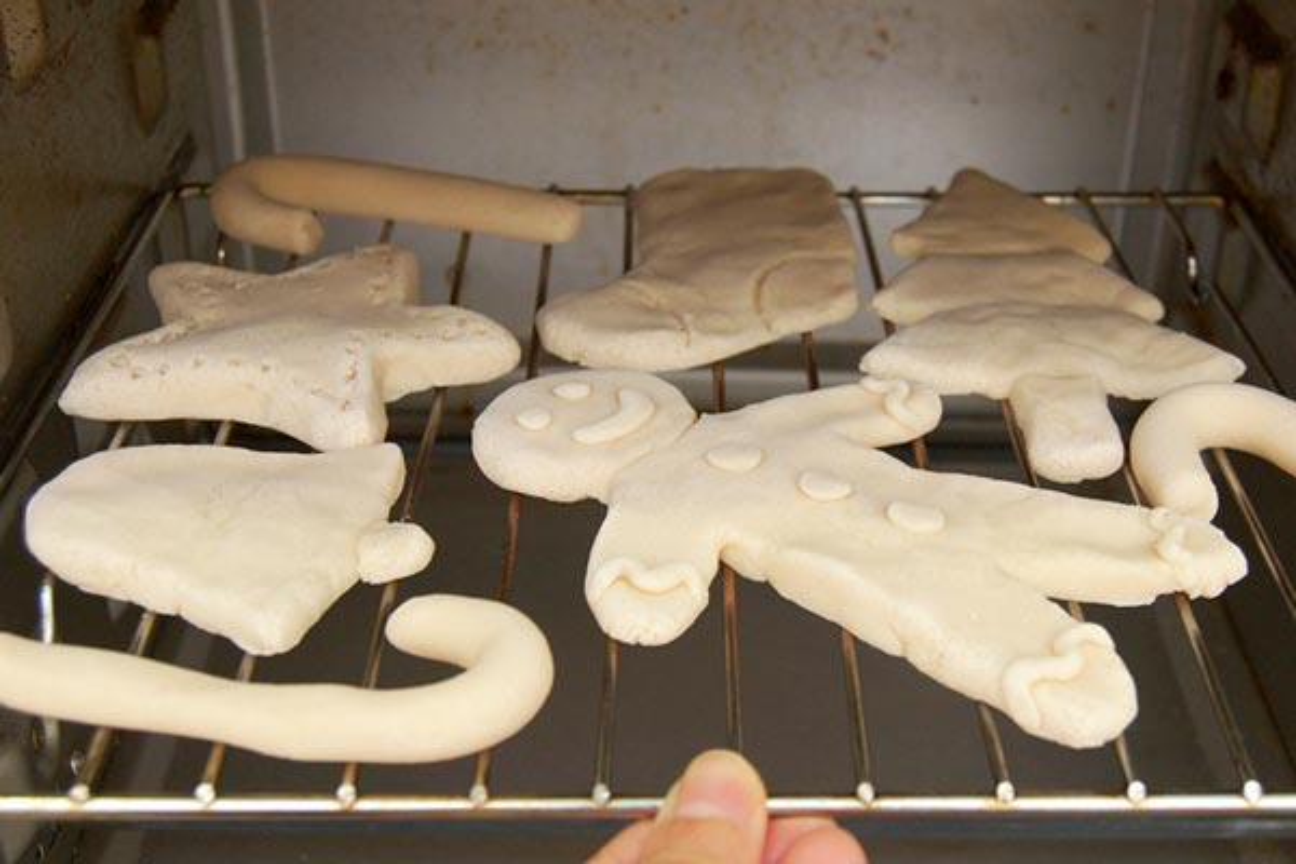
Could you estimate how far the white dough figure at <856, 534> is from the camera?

The depth is 59.0 cm.

